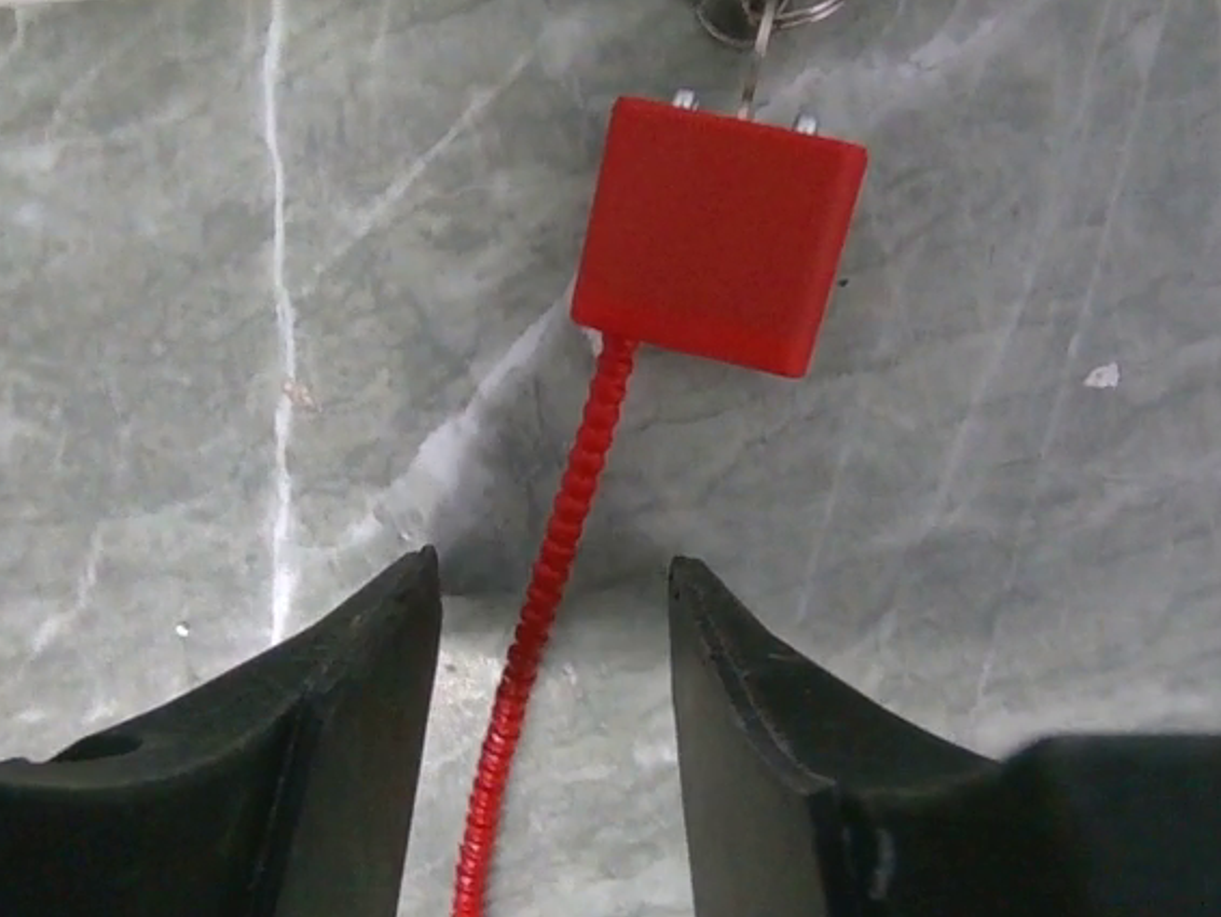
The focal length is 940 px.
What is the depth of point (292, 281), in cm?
14.3
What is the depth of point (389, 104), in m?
0.136
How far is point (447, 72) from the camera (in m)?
0.135
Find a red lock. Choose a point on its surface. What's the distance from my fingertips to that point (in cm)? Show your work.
Where the fingertips would meet: pixel (550, 573), depth ≈ 14.9 cm
Red lock: pixel (725, 190), depth ≈ 12.0 cm
Ahead = object depth - fingertip depth = 12.0 - 14.9 = -2.9 cm
Right of the fingertips ≈ 2.4 cm
Down from the fingertips ≈ -5.2 cm
Straight-line distance = √(ahead² + right² + down²) = √((-2.9)² + 2.4² + (-5.2)²) = 6.4 cm
